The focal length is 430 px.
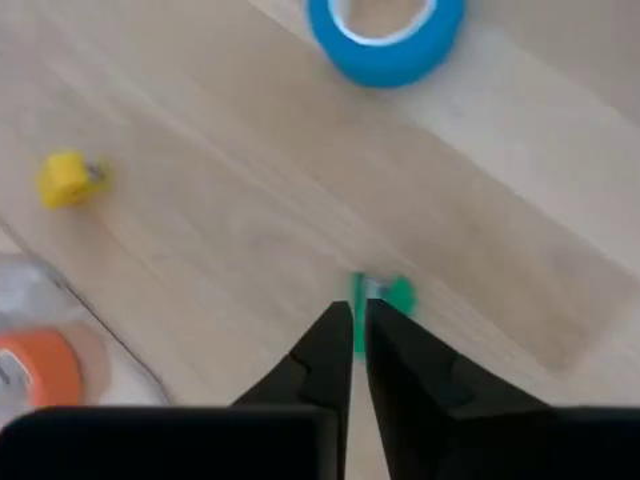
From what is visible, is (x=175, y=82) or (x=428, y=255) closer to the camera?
(x=428, y=255)

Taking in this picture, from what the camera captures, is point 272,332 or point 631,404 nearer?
point 631,404

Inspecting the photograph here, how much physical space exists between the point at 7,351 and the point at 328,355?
0.772ft

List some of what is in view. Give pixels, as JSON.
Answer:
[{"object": "small green stapler", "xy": [378, 294]}]

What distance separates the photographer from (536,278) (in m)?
0.17

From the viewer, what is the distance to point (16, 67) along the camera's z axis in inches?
9.99

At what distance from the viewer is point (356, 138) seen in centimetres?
19.5

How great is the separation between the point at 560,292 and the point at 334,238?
0.316 feet

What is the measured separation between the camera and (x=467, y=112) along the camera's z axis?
0.18 meters

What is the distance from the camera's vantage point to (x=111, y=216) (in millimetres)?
237

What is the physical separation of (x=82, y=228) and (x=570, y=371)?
253 millimetres

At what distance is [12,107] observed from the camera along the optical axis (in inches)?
10.07

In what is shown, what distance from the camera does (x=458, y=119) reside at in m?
0.18

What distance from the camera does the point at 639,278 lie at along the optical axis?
0.17 metres

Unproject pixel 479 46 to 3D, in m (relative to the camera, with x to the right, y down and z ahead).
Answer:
(0.066, -0.080, 0.179)

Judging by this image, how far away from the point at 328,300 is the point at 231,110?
0.344ft

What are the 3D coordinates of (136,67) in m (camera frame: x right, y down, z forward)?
(-0.098, -0.092, 0.229)

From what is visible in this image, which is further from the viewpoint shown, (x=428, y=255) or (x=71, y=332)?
(x=71, y=332)
